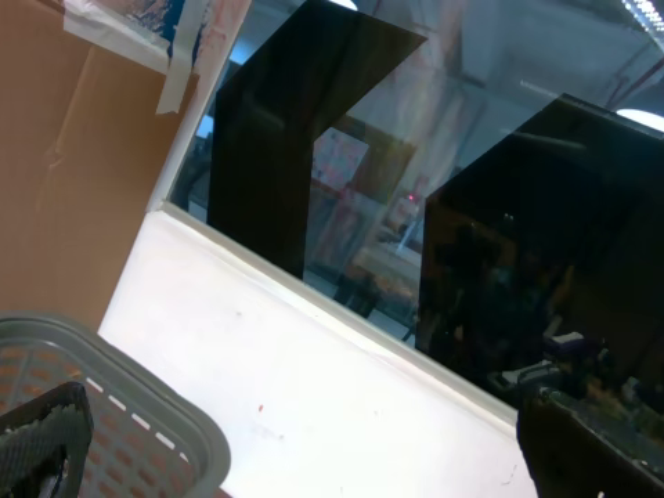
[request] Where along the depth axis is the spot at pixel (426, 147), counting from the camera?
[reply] Seen from the camera, the spot at pixel (426, 147) lies at a depth of 697 mm.
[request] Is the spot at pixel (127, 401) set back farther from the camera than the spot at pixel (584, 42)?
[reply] no
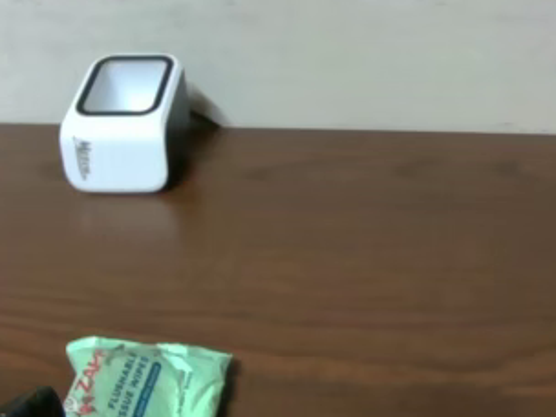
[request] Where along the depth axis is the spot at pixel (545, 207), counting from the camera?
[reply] Seen from the camera, the spot at pixel (545, 207) lies at a depth of 450 mm.
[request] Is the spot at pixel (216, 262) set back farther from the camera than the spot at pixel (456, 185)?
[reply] no
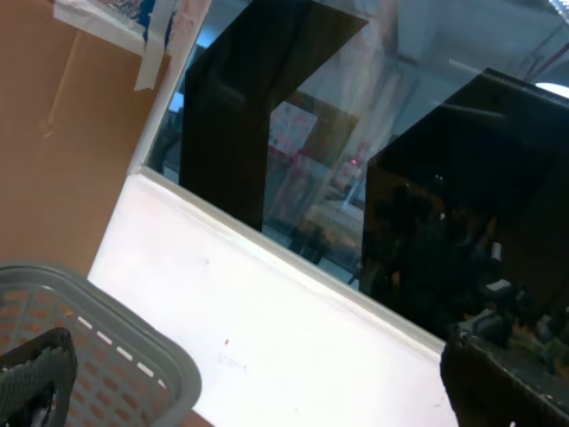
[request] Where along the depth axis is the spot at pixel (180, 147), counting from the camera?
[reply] Seen from the camera, the spot at pixel (180, 147) lies at a depth of 793 mm.
